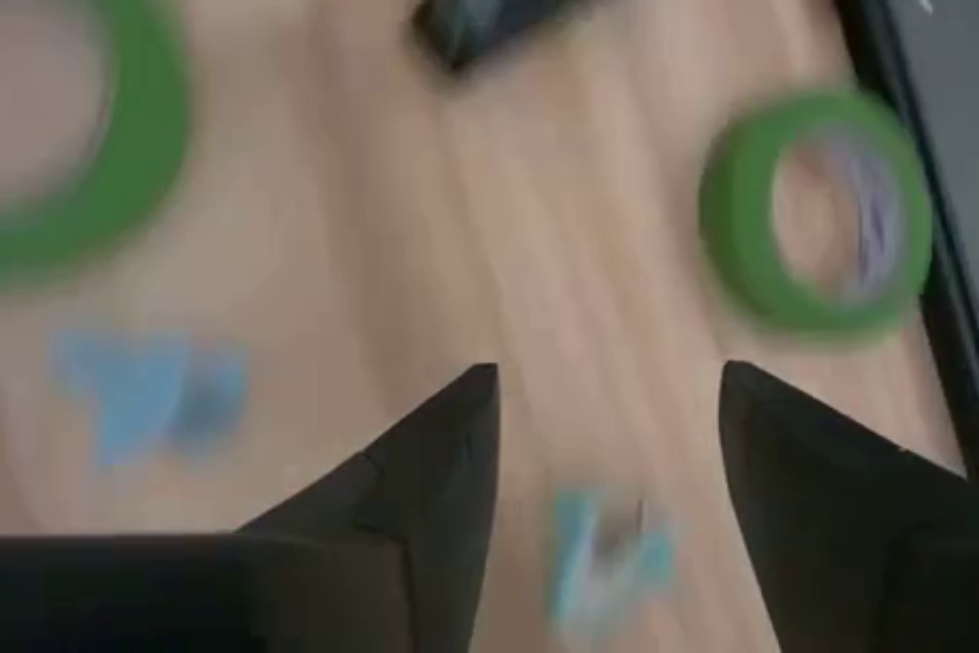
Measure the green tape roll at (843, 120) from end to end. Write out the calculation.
Real size ≈ 10.9 cm
Endpoints: (815, 92), (815, 331)
Apparent size = 331 - 92 = 239 px
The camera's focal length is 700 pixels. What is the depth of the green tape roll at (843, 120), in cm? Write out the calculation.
Depth = focal length × real size / apparent size = 700 × 10.9 / 239 = 31.9 cm
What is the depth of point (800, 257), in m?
0.335
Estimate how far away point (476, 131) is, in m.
0.276
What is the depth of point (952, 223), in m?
0.355
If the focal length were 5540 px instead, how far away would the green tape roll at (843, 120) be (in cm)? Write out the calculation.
Depth = focal length × real size / apparent size = 5540 × 10.9 / 239 = 252.7 cm
